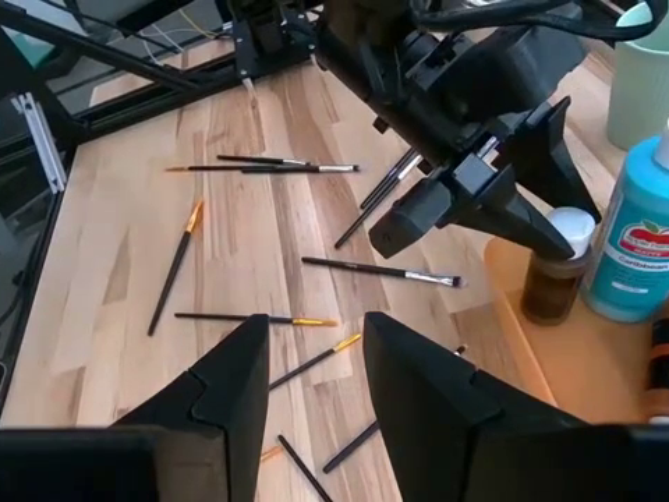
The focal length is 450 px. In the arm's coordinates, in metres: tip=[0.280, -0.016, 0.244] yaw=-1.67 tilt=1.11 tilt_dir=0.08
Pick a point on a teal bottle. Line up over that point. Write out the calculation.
Teal bottle: pixel (659, 221)
Where the gripper would land: below the picture
Error right in the picture ~ 0.154 m
Error up in the picture ~ 0.114 m
Picture right, in the arm's axes = (cos(yaw), sin(yaw)) = (cos(-1.67), sin(-1.67)) = (-0.099, -0.995)
Picture up, in the arm's axes = (-sin(yaw), cos(yaw)) = (0.995, -0.099)
Move = error right * picture right + error up * picture up = 0.154 * (-0.099, -0.995) + 0.114 * (0.995, -0.099) = (0.098, -0.165) m
New position = tip + move = (0.280, -0.016) + (0.098, -0.165) = (0.378, -0.181) m
Distance to move = sqrt(0.098**2 + (-0.165)**2) = 0.192 m
Lined up before the move (within 0.02 m)? 0.192 >= 0.02, so no
